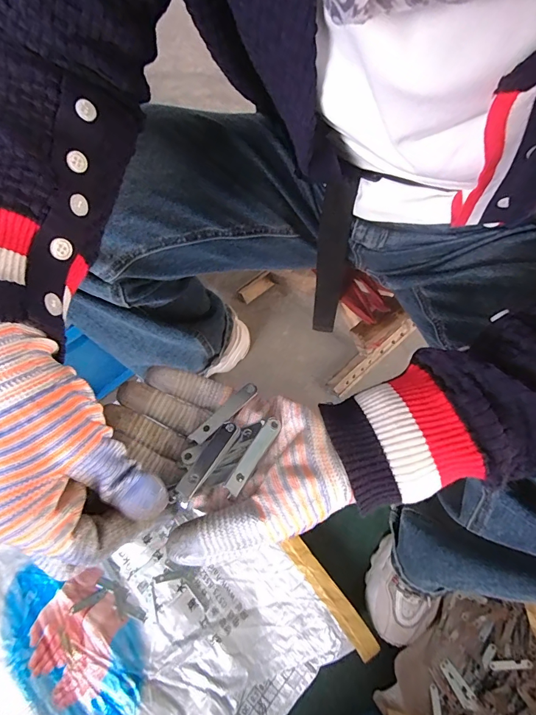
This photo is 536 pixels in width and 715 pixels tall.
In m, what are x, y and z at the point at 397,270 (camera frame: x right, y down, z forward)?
(0.143, -0.097, 0.430)

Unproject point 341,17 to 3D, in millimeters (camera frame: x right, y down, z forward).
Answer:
(25, -115, 131)

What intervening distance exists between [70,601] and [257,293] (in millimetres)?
589

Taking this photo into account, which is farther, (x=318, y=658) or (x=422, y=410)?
(x=318, y=658)

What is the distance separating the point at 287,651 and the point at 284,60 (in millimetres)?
673

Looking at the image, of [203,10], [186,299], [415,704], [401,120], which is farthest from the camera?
[415,704]

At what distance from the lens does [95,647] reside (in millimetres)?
553

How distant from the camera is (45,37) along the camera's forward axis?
20.5 centimetres

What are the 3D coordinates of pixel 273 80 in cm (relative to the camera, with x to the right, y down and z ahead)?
(0.3, -15.4, 21.6)

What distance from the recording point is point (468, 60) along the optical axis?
15.5 centimetres

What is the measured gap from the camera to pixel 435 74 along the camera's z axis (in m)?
0.164

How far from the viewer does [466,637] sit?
0.594 m

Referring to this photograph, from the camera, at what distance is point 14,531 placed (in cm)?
16.0

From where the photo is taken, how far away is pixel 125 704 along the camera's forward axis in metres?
0.537

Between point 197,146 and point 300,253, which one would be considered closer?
point 197,146

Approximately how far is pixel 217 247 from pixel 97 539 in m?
0.284

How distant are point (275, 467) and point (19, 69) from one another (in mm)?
258

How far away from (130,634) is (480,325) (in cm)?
61.6

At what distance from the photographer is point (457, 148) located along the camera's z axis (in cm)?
21.3

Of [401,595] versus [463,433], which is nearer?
[463,433]

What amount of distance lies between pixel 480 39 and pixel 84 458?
0.235 metres

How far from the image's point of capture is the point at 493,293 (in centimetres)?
34.7

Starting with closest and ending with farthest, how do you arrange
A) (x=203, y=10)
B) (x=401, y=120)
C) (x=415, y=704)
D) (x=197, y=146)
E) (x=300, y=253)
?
1. (x=401, y=120)
2. (x=203, y=10)
3. (x=197, y=146)
4. (x=300, y=253)
5. (x=415, y=704)
